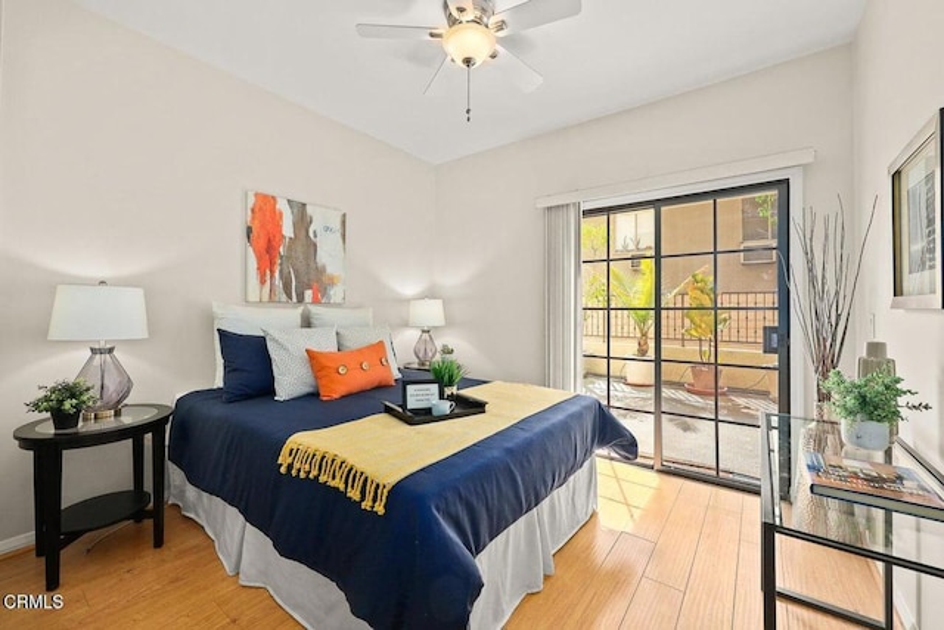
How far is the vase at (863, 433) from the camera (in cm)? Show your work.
Edges: (841, 432), (890, 437)
Physical size ≈ 14.9 cm
Size in pixels = √((890 - 841)² + (437 - 432)²) = 49 px
Focal length ≈ 400 px
Distance from the camera = focal length × physical size / size in pixels = 400 × 14.9 / 49 = 121.6 cm
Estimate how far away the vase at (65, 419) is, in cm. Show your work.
Edges: (50, 417), (81, 417)
Physical size ≈ 14.0 cm
Size in pixels = 81 - 50 = 31 px
Distance from the camera = focal length × physical size / size in pixels = 400 × 14.0 / 31 = 180.6 cm
